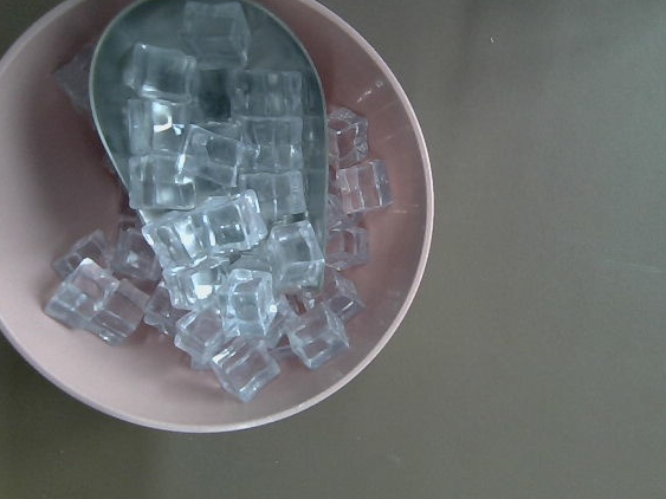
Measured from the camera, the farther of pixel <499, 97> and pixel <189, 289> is pixel <499, 97>.
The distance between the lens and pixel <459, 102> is 33.7 centimeters.
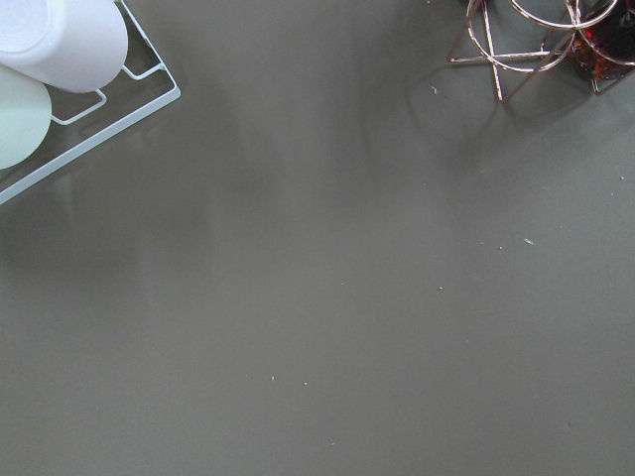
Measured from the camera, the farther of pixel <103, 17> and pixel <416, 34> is pixel <416, 34>.
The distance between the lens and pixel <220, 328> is 38.2 centimeters.
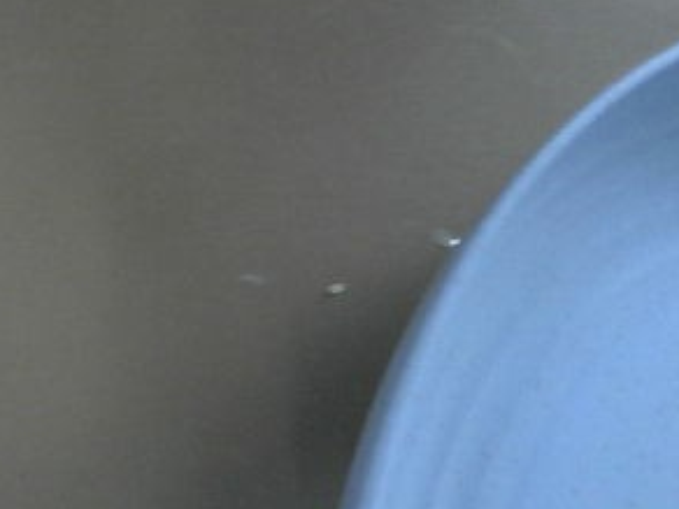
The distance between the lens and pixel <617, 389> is 20.9 centimeters.
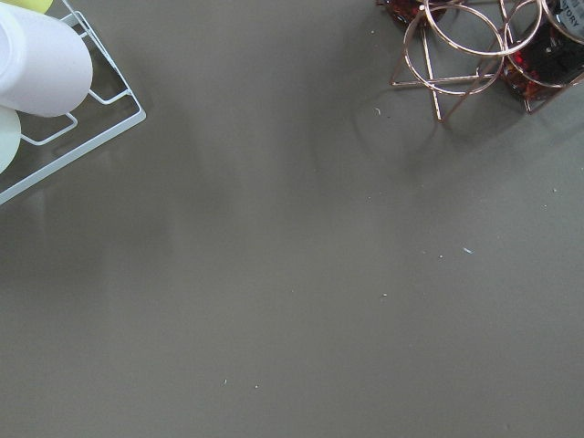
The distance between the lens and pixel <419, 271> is 38.6 centimeters.
